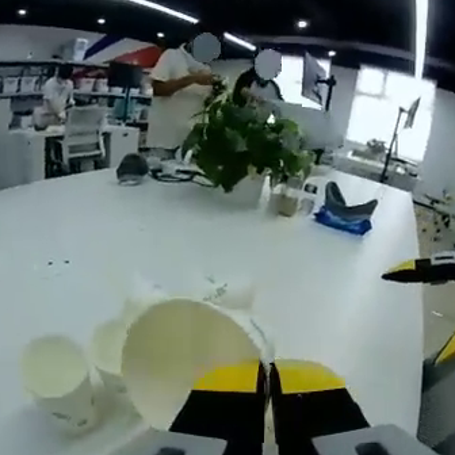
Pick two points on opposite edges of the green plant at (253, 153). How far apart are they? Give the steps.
Actual size ≈ 33.7 cm
Endpoints: (194, 126), (297, 174)
Size in the image = √((297 - 194)² + (174 - 126)²) = 114 px
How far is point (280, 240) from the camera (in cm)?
70.2
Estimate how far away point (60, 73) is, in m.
3.102
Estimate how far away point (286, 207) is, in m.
0.878
